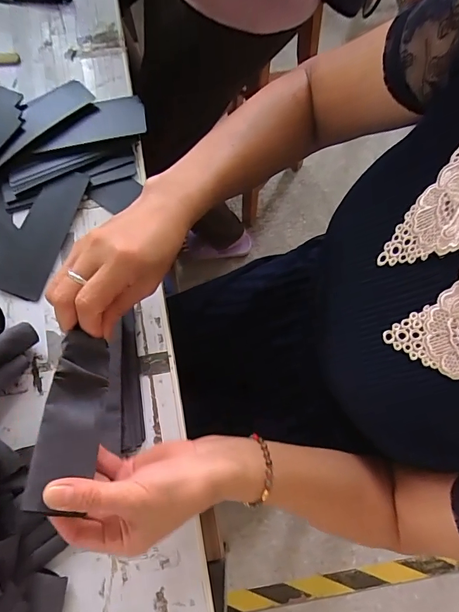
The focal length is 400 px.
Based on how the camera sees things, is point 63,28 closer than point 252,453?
No

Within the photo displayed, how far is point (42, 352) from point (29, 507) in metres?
0.188

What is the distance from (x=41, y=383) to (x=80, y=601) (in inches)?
8.24

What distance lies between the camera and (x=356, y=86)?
0.387 m

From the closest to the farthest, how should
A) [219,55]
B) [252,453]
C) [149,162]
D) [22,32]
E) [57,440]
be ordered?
1. [57,440]
2. [252,453]
3. [22,32]
4. [219,55]
5. [149,162]

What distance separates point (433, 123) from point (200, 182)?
191 millimetres

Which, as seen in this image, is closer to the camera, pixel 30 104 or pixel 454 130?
pixel 454 130

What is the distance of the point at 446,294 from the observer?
0.817ft

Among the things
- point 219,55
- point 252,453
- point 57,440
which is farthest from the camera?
point 219,55

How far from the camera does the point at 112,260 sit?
0.929 ft

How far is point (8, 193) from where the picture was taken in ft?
1.468

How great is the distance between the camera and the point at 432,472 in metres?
0.307

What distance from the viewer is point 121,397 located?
0.380 metres

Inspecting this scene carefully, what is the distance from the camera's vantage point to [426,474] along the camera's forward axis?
0.314m

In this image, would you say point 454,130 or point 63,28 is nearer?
point 454,130

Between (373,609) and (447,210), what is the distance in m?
1.165

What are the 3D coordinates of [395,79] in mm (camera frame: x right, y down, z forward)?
(128, -171, 337)

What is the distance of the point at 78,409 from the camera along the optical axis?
28.7cm

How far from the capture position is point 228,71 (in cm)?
73.8

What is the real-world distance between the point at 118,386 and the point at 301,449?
18.9 cm

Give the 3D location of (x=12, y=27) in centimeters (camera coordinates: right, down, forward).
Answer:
(-25.4, -31.8, 50.6)

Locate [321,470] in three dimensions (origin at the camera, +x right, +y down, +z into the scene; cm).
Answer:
(8.4, 15.2, 34.6)

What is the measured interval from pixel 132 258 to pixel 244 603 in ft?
3.499
